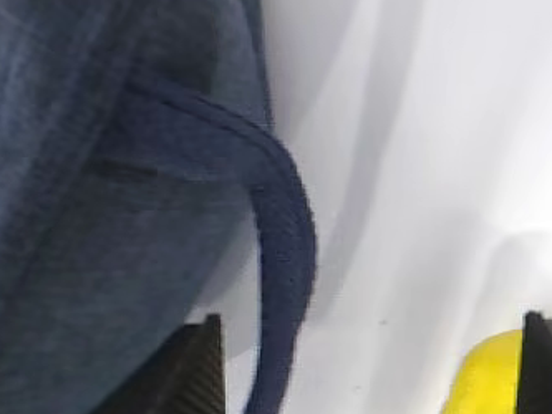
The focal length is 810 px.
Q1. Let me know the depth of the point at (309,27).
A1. 333 mm

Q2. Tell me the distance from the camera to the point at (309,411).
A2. 331 mm

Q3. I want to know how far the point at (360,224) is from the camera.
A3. 313 mm

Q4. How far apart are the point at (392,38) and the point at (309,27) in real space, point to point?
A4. 43 mm

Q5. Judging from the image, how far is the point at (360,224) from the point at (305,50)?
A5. 77 mm

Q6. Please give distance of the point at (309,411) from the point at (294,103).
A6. 126 mm

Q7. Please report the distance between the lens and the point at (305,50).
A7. 334 mm

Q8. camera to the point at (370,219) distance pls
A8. 310 mm

